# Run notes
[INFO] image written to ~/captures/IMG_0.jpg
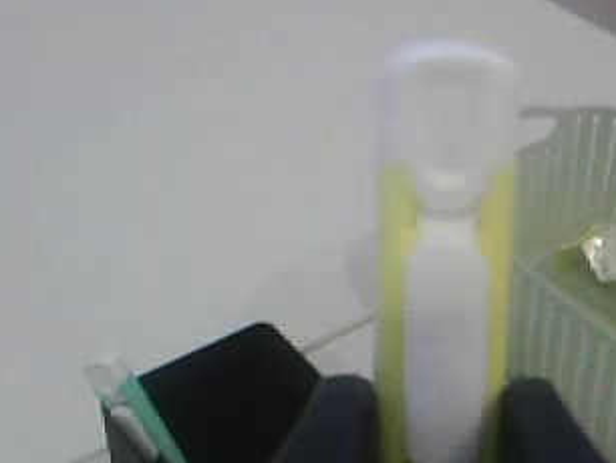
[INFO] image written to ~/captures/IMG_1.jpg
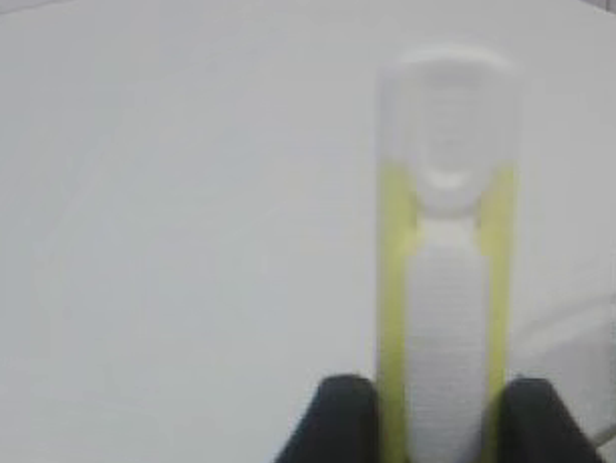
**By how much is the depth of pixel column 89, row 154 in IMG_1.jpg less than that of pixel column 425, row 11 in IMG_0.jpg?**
29.4 centimeters.

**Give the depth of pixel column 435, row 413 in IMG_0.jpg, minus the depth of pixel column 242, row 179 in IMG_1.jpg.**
-46.7 centimeters.

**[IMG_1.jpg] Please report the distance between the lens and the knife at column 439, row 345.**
Around 10.5 centimeters.

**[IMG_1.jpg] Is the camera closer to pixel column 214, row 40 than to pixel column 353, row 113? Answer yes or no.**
No.

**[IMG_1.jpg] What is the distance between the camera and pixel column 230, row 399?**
Around 42.0 centimeters.

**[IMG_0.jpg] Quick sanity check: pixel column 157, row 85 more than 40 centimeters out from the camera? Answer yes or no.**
Yes.

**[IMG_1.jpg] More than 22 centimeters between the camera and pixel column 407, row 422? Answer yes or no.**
No.

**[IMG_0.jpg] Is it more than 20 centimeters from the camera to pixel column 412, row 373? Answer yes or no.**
No.

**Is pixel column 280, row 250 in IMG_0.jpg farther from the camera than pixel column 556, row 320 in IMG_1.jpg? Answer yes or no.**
Yes.

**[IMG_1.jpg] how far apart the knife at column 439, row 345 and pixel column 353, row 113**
Around 53.9 centimeters.

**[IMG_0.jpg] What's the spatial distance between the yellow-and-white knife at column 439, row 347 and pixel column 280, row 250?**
Around 52.8 centimeters.

